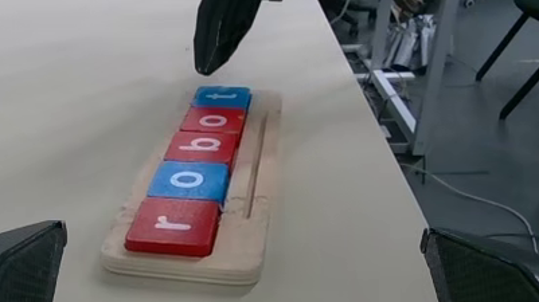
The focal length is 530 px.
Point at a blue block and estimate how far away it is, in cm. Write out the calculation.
Pixel: (187, 180)
Edges: (153, 177), (227, 184)
Span in pixels = √((227 - 153)² + (184 - 177)²) = 74 px
Real span ≈ 3.1 cm
Depth = focal length × real span / span in pixels = 530 × 3.1 / 74 = 22.2 cm
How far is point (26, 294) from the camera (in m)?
0.081
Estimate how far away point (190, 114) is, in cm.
28.2
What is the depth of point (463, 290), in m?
0.087
